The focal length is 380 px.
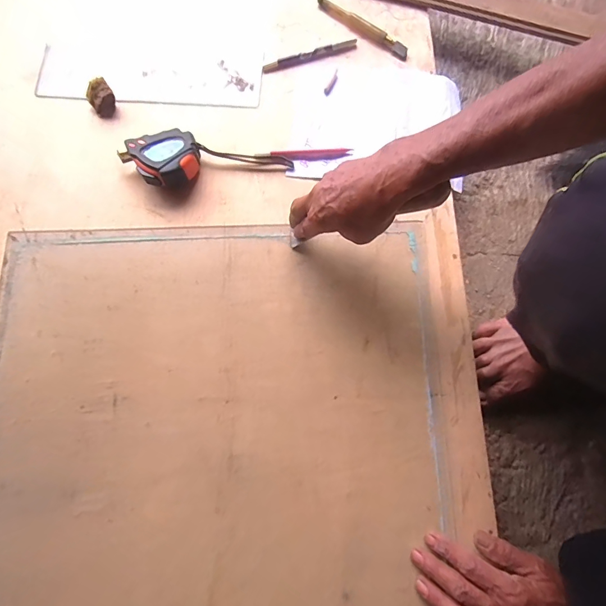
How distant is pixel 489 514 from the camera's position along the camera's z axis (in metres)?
0.422

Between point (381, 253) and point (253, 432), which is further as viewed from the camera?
point (381, 253)

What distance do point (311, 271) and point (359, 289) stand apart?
0.213 feet

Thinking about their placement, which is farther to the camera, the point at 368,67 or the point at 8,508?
the point at 368,67

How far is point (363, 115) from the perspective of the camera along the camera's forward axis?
539 millimetres

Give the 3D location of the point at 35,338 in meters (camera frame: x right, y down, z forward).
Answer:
(-0.331, 0.044, 0.471)

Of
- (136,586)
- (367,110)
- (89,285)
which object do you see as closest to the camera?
(136,586)

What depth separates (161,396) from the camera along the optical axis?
45.5 cm

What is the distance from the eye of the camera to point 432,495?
0.424 meters

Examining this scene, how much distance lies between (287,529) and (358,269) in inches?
12.29

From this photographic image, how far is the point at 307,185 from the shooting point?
1.701 feet

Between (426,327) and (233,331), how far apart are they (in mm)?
238

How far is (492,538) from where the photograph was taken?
40.0 centimetres

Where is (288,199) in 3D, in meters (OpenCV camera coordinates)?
(-0.019, -0.138, 0.510)

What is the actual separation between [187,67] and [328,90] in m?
0.208

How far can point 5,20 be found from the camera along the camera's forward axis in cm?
57.8

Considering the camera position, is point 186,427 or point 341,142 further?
point 341,142

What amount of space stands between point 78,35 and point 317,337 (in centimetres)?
57.2

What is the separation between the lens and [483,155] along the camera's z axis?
31.5 centimetres

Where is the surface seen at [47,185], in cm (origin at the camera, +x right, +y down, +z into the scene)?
(-35.0, -16.1, 52.2)

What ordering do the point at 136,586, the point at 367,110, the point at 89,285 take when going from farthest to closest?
the point at 367,110 > the point at 89,285 > the point at 136,586

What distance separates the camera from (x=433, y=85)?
540 mm

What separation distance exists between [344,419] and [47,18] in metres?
0.724
